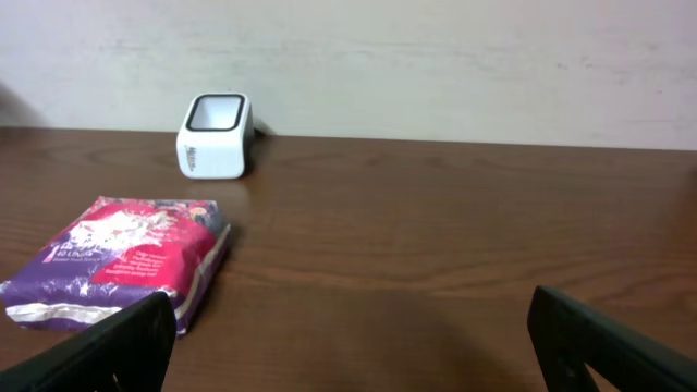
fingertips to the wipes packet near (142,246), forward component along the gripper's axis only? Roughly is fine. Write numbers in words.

sixteen centimetres

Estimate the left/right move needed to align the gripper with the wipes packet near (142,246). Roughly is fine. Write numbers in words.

sixteen centimetres left

